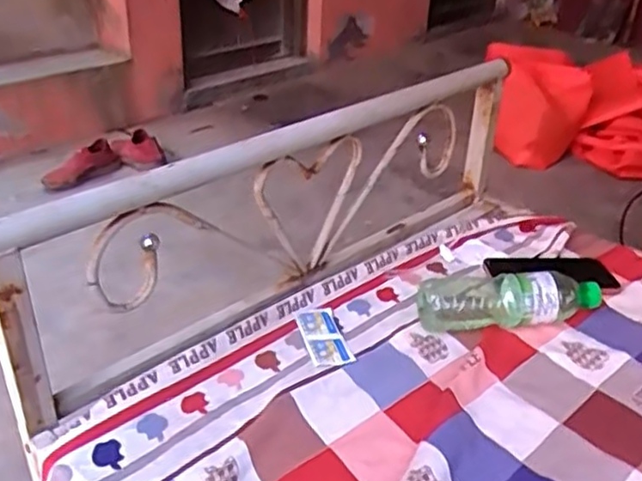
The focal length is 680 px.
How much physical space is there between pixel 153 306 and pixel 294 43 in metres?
1.584

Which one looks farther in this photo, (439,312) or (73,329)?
(73,329)

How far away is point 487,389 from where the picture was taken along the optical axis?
71.2 cm

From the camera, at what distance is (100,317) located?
1.321m

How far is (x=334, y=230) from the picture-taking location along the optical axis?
87.8 cm

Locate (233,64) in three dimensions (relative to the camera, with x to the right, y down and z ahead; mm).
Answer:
(-301, -603, 2322)

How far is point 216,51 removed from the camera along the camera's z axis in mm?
2307

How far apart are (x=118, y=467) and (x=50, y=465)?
63mm

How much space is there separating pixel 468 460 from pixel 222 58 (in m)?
1.948

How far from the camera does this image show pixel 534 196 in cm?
194.3

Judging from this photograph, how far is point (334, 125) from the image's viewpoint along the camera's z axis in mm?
790

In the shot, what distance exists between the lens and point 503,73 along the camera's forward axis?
39.18 inches

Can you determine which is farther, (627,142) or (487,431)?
(627,142)

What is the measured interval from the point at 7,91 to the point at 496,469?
1.461m

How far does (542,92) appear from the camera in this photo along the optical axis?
2.010 meters

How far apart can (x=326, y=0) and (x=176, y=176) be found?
2357mm

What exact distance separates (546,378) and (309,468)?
0.284m

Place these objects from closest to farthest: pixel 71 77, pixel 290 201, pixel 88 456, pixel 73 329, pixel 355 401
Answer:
pixel 88 456 → pixel 355 401 → pixel 73 329 → pixel 290 201 → pixel 71 77

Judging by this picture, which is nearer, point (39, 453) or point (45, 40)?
point (39, 453)

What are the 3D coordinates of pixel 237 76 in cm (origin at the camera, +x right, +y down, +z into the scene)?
(-28.5, -56.2, 231.3)

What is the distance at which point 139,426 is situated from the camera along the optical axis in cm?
65.1

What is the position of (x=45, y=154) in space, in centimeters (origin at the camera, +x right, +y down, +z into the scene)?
(-70.3, -22.0, 171.9)

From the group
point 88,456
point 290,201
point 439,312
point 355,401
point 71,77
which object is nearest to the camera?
point 88,456
